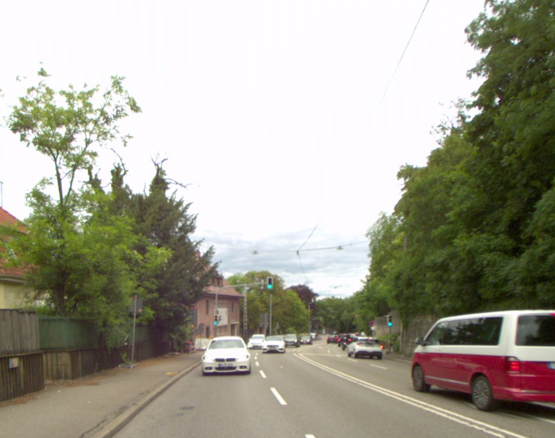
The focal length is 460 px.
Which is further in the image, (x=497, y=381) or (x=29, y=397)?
(x=29, y=397)

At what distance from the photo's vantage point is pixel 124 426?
7038 mm

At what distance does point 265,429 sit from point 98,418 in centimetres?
311

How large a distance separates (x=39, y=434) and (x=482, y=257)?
60.4 ft

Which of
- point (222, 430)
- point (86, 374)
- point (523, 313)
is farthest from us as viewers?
point (523, 313)

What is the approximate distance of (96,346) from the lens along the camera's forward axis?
14.8 meters

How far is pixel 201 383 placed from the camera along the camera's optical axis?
1455 cm

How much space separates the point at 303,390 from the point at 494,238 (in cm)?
1176

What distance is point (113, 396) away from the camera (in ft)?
33.1

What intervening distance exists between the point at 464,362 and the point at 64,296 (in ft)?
37.1

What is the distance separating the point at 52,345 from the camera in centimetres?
1176

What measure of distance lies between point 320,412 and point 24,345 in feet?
22.4

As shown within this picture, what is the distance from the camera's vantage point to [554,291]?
1645 centimetres

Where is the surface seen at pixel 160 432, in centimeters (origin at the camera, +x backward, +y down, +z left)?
(-723, 369, 207)

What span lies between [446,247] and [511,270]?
29.8 feet

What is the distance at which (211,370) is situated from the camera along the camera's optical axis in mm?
16734

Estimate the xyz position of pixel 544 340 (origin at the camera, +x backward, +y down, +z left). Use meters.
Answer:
(-7.56, 1.95, -4.08)

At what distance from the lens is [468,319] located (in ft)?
75.2

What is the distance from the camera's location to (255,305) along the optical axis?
71429 millimetres

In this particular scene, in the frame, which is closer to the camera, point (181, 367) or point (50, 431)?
point (50, 431)

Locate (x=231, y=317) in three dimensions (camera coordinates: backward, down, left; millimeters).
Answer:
(-56408, 12359, 6101)

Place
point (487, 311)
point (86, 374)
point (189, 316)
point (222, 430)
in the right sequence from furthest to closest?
point (189, 316) → point (487, 311) → point (86, 374) → point (222, 430)

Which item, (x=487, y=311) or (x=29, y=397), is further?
(x=487, y=311)
